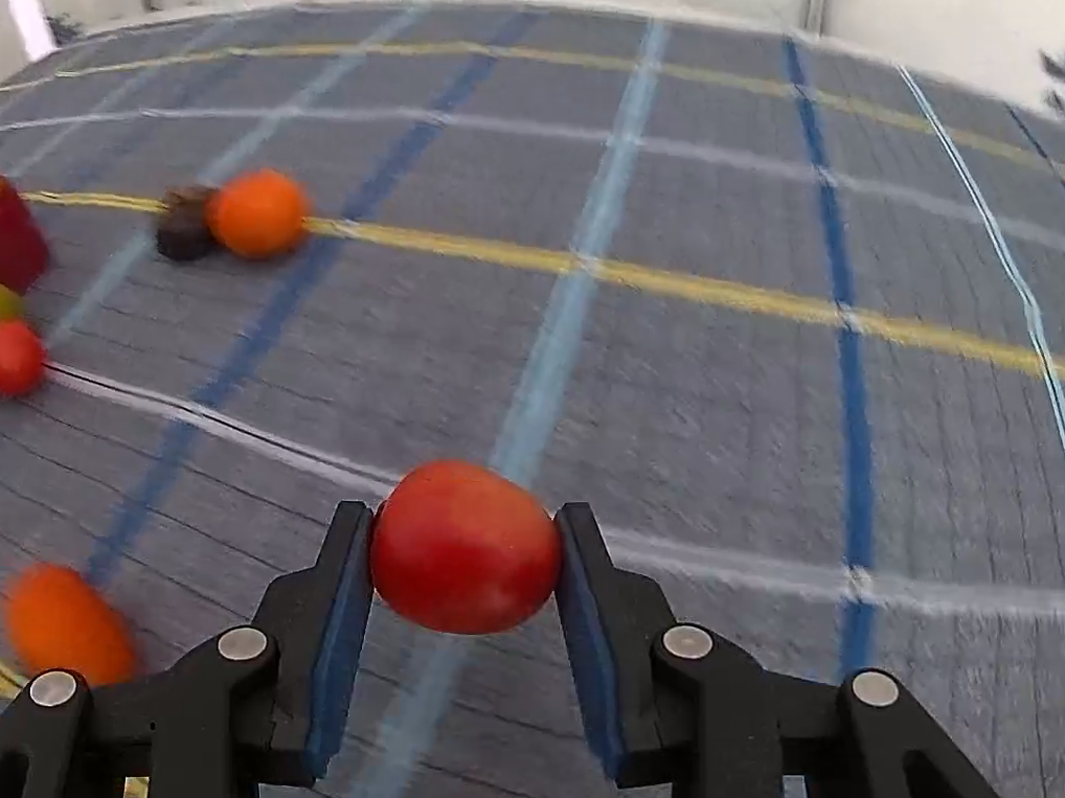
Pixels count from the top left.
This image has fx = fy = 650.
Q: Pulled directly away from the camera, would the red fruit near (9, 356) lead the way ahead of the red tomato near (463, 553)?
A: yes
Q: For a person facing the camera, which one is on their left, the orange fruit near (62, 624) or the red tomato near (463, 553)?
A: the red tomato
Q: When the red fruit near (9, 356) is spotted after the red tomato near (463, 553) during a straight side-to-side glance across the photo, toward which side, left or right, is the glance moving?
A: left
Q: If the camera wanted to lean toward the orange fruit near (62, 624), which way would it lean, right or left?
A: left
Q: If a ripple spread out evenly in all directions from the camera, which object would it pass first, the red fruit near (9, 356) or the orange fruit near (62, 624)?
A: the orange fruit
